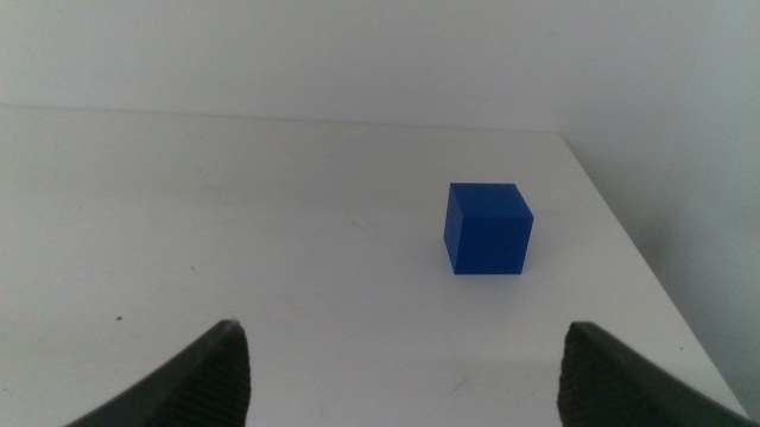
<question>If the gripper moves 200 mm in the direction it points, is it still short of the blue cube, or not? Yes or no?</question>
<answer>Yes</answer>
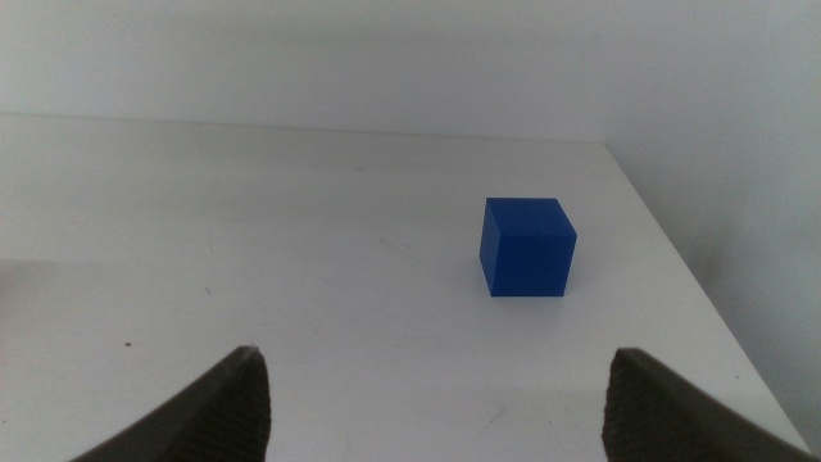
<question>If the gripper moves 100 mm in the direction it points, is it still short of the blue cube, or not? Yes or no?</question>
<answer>Yes</answer>
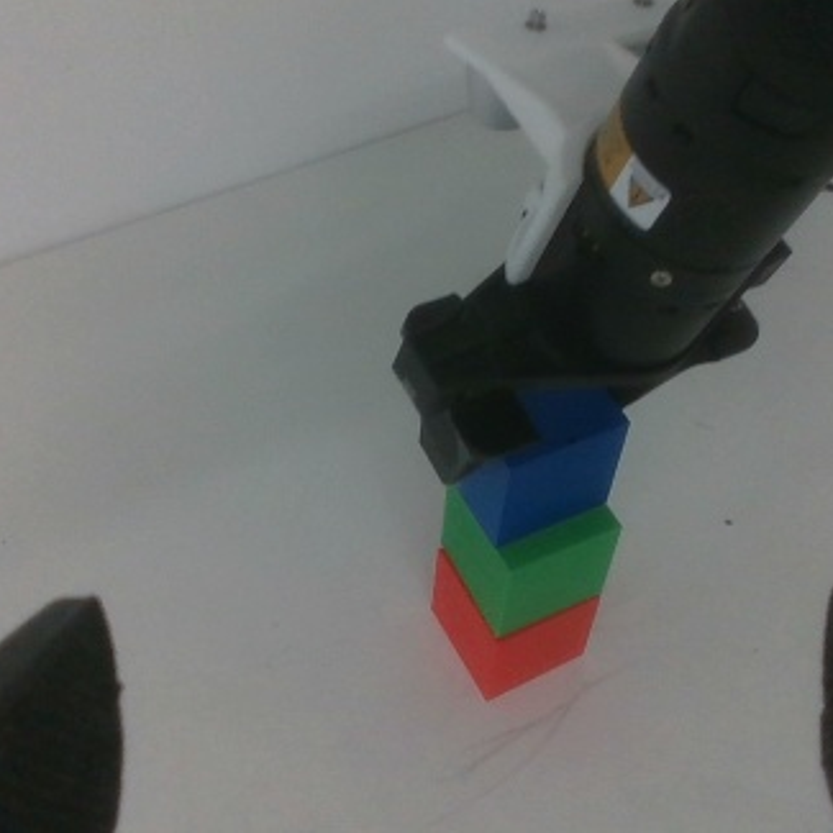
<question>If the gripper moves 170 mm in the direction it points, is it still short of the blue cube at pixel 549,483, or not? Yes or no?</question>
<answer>Yes</answer>
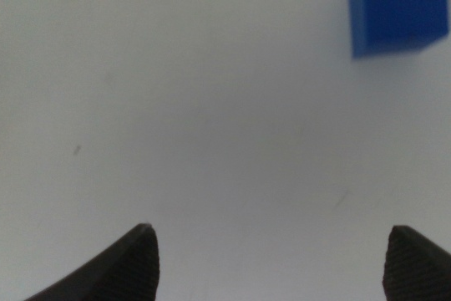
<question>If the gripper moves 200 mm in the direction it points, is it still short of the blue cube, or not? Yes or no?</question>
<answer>No</answer>
